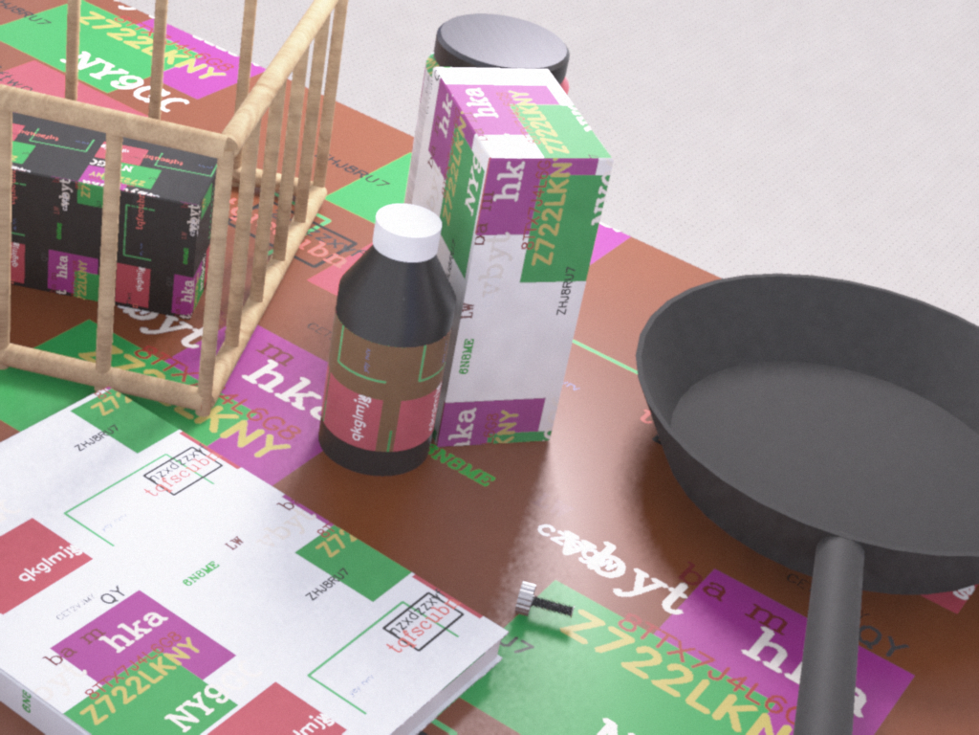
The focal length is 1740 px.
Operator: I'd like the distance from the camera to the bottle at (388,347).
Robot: 79.3 cm
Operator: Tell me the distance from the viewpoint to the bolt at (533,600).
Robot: 76.6 cm
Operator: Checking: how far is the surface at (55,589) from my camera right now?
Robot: 71.2 cm
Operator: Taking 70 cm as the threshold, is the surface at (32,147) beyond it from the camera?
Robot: yes
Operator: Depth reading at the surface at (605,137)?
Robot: 275.4 cm
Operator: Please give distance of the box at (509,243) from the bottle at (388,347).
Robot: 7.4 cm
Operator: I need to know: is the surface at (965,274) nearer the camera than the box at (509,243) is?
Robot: no
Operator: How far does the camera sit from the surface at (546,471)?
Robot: 86.0 cm
